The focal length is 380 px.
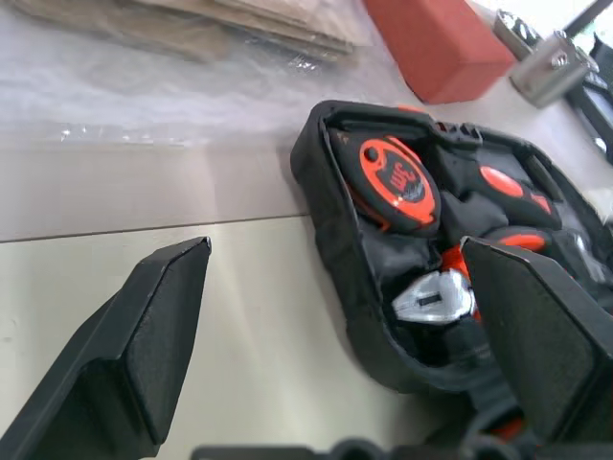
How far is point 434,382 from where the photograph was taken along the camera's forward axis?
13.4 cm

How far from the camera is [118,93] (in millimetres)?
163

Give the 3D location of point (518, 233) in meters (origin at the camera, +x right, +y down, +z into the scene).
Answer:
(0.122, 0.000, 0.215)

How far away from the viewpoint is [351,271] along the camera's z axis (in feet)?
0.482

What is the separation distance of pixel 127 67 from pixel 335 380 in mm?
166

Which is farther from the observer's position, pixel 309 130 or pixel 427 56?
pixel 427 56

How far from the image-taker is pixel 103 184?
0.139 m

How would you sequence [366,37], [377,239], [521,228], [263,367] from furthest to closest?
[366,37] > [521,228] > [377,239] > [263,367]

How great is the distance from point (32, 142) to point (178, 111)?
62mm

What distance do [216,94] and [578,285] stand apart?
178mm

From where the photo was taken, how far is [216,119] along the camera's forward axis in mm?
186

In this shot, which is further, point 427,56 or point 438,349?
point 427,56

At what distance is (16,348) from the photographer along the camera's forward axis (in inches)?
4.04

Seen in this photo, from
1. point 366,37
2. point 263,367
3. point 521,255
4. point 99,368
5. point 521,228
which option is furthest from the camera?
point 366,37

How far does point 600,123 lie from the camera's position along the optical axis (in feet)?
1.821

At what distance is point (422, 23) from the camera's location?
0.301 meters

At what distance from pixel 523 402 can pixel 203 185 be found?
135 millimetres

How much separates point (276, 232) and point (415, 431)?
3.84 inches

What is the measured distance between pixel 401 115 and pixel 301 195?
0.248 ft

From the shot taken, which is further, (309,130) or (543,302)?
(309,130)

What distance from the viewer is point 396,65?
0.322 metres

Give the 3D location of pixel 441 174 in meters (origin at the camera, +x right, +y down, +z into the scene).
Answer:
(0.078, -0.033, 0.217)

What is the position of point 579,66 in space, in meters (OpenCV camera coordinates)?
(0.347, -0.210, 0.469)
